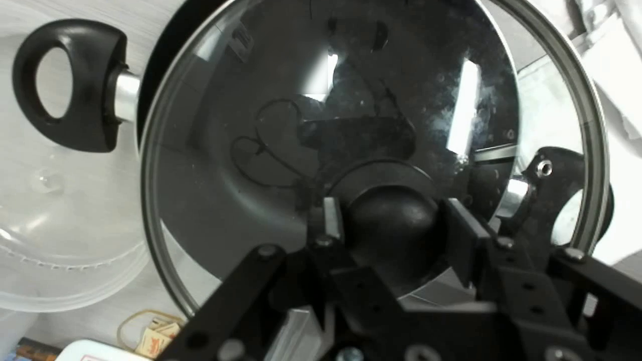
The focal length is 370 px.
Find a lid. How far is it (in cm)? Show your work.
Pixel: (342, 99)
Edges: (143, 142), (605, 151)
Size in the image = √((605 - 143)² + (151 - 142)²) = 462 px
Physical size ≈ 23.7 cm
Distance = focal length · physical size / size in the image = 370 · 23.7 / 462 = 19.0 cm
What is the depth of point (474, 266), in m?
0.132
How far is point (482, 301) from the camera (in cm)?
11.4
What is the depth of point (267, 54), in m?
0.181
